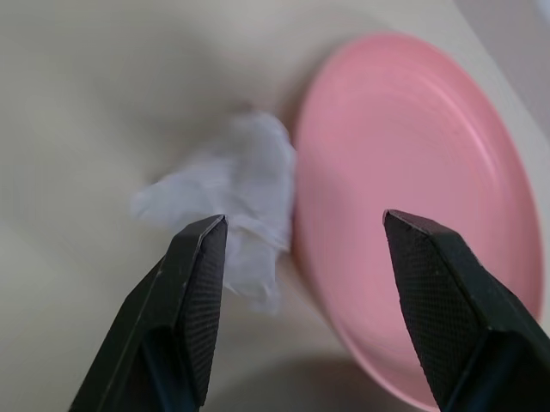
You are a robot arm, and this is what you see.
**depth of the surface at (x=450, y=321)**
Roughly 6.6 cm from the viewpoint.

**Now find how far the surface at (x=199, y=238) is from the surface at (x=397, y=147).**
roughly 17.3 cm

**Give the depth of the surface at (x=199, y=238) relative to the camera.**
I'd estimate 7.7 cm.

